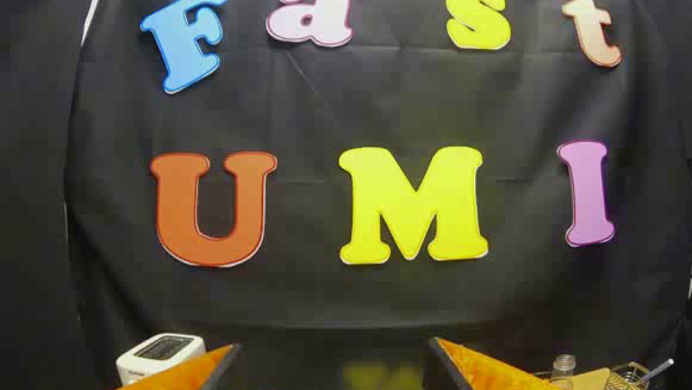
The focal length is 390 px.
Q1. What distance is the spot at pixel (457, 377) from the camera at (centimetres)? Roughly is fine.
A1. It's 11 centimetres away.

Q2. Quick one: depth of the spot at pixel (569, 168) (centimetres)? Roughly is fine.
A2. It's about 81 centimetres away.

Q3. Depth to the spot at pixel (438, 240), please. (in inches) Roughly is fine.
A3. The depth is 32 inches.

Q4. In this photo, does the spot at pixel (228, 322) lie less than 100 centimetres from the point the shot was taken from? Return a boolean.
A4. True

